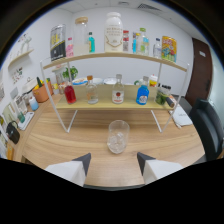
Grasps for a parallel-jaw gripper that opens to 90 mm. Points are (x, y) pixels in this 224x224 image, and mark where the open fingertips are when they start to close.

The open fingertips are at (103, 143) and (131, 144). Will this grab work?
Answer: No

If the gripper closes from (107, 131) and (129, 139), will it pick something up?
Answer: Yes

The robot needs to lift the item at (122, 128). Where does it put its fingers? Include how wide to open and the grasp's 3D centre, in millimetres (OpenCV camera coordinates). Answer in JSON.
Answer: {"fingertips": [[105, 132], [131, 134]], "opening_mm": 82, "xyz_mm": [21, 66, 267]}

